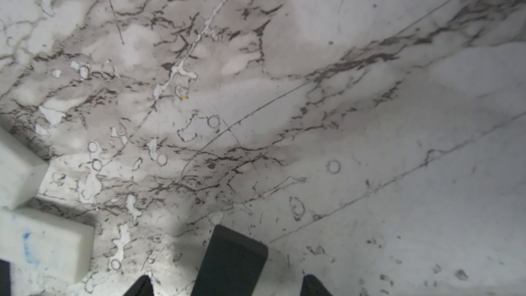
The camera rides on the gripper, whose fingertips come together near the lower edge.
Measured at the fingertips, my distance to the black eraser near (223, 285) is 0.006 m.
